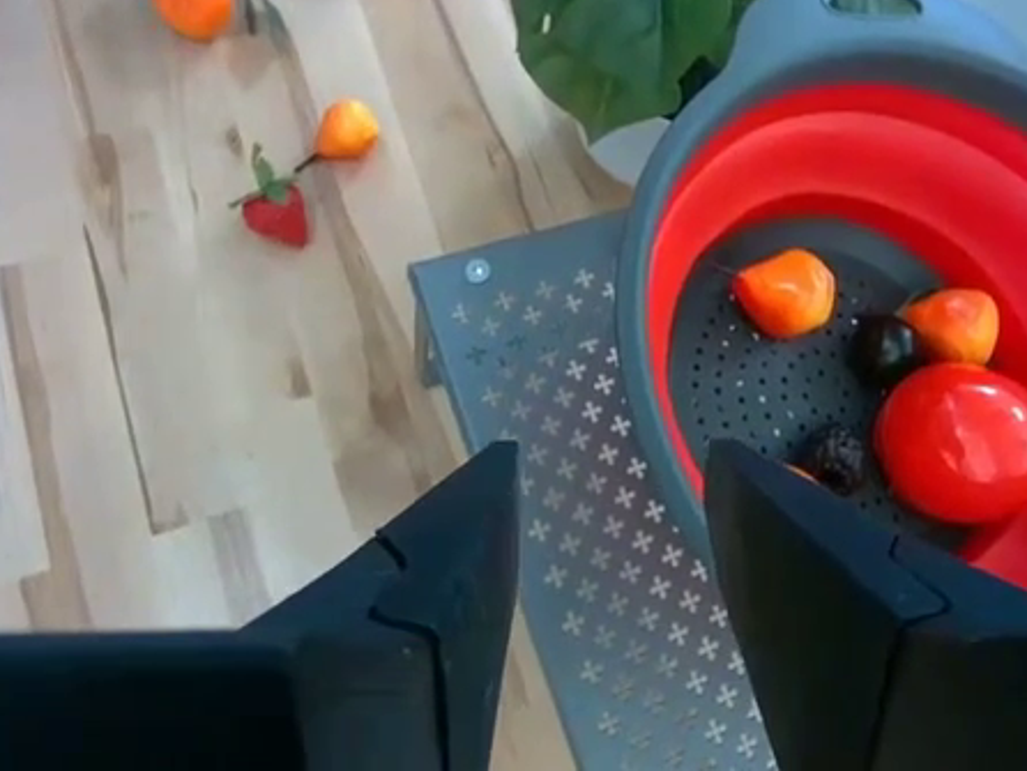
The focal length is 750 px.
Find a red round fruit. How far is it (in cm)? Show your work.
Pixel: (963, 429)
Edges: (964, 364), (964, 523)
Span in pixels = 523 - 364 = 159 px
Actual span ≈ 5.2 cm
Distance from the camera = focal length × actual span / span in pixels = 750 × 5.2 / 159 = 24.5 cm
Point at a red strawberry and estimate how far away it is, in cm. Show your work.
Pixel: (272, 208)
Edges: (247, 226), (294, 182)
Span in pixels = √((294 - 247)² + (226 - 182)²) = 64 px
Actual span ≈ 3.3 cm
Distance from the camera = focal length × actual span / span in pixels = 750 × 3.3 / 64 = 38.7 cm
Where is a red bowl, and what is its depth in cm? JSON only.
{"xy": [887, 157], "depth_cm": 26.4}
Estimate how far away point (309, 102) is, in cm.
43.2
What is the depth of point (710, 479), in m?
0.102
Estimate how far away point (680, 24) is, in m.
0.261
